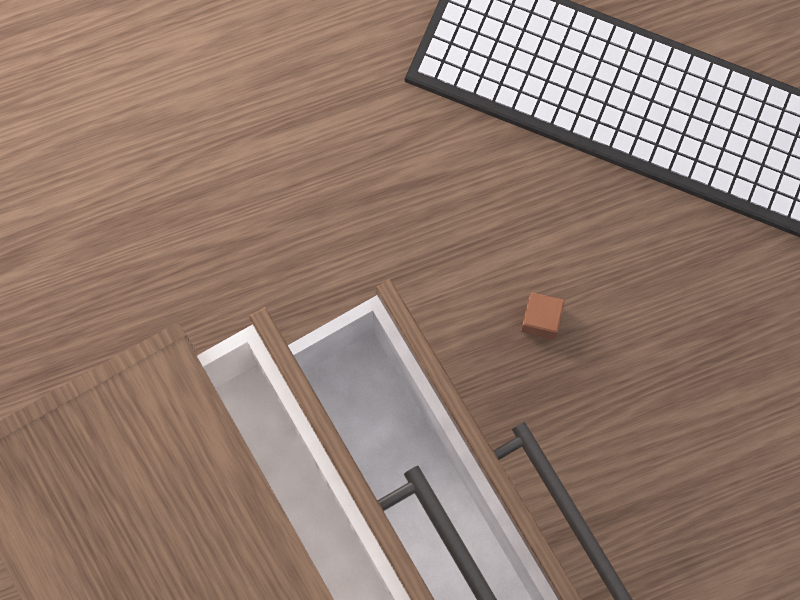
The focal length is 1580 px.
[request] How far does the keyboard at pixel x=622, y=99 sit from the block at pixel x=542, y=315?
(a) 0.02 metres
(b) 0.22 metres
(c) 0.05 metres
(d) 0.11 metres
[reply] b
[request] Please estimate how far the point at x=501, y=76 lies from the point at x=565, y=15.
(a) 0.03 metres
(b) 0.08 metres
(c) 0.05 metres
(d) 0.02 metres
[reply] b
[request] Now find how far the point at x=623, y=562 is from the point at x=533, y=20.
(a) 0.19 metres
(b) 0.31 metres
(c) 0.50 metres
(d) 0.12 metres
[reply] c
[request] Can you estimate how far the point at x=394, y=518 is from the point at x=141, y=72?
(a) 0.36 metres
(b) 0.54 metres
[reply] b
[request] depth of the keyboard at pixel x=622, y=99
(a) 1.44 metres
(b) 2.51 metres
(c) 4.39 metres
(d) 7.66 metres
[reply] a
